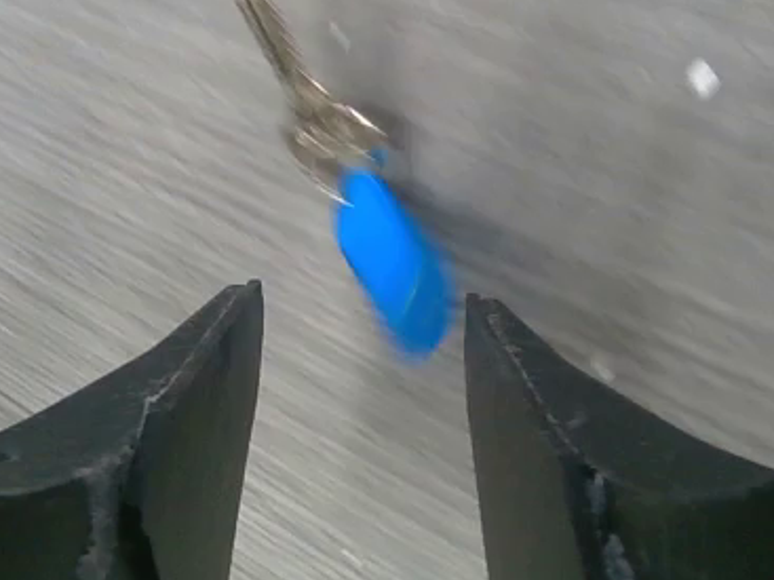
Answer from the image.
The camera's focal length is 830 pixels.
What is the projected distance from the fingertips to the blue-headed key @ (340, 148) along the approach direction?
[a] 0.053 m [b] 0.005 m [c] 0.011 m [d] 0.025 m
a
